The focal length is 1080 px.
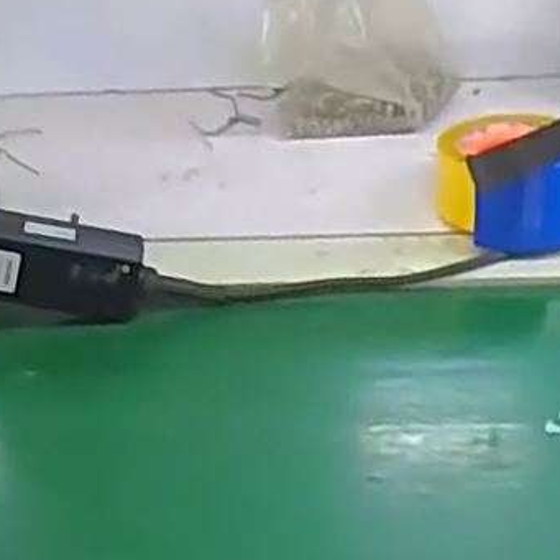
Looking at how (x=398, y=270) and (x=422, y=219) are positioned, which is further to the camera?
(x=422, y=219)

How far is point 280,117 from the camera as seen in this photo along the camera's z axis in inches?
34.82

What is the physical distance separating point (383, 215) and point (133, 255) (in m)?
0.207

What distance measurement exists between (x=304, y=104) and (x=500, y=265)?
24.2cm

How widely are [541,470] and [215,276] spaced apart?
0.785 ft

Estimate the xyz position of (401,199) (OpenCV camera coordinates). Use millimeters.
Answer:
(89, -59, 798)

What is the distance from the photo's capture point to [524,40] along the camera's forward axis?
1020 millimetres

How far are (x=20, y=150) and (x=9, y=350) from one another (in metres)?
0.238

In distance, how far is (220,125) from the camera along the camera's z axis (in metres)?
0.880

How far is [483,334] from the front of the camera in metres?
0.691

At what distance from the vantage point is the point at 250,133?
0.865 meters

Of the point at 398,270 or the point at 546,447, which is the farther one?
the point at 398,270

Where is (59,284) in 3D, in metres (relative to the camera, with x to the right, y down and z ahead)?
(-0.135, 0.003, 0.655)

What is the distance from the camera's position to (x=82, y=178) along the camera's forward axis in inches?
32.46

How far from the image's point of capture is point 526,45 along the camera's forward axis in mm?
1020

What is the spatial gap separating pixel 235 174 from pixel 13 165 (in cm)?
17.3

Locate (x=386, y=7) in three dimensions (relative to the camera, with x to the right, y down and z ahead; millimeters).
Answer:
(80, -205, 819)

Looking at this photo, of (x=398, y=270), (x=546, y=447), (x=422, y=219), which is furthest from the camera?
(x=422, y=219)

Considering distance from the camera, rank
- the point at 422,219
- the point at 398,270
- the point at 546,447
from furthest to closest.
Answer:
the point at 422,219
the point at 398,270
the point at 546,447

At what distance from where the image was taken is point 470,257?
2.365ft

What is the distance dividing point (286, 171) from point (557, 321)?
0.233 metres

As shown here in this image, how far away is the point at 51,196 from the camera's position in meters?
0.801
